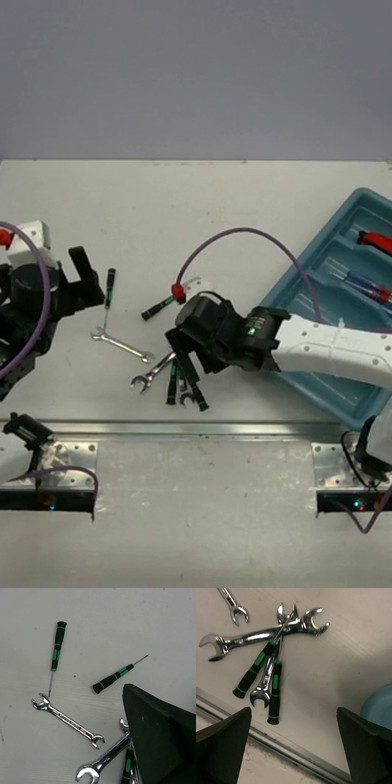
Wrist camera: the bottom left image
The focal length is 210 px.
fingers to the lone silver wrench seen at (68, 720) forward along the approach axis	8.0 centimetres
